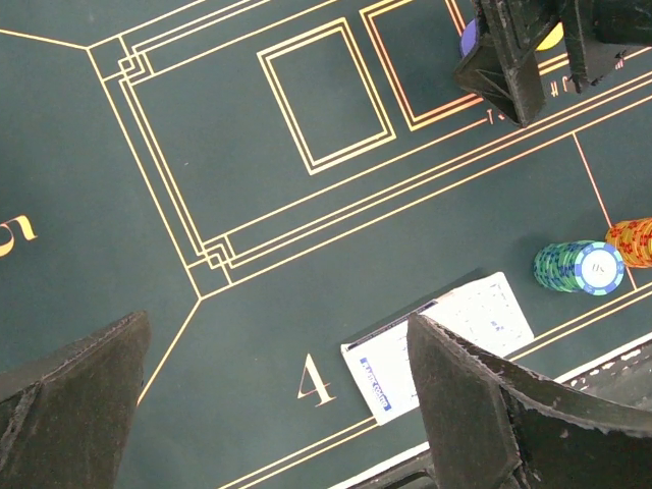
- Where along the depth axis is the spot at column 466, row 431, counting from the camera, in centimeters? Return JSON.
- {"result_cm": 9.8}
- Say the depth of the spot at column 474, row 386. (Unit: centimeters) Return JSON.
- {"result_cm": 9.3}
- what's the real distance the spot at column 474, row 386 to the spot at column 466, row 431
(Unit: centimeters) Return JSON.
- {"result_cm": 1.2}
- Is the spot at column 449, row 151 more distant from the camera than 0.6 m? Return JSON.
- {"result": false}
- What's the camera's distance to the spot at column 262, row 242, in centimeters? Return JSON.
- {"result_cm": 35.4}
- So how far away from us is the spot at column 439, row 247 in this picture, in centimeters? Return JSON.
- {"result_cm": 37.3}
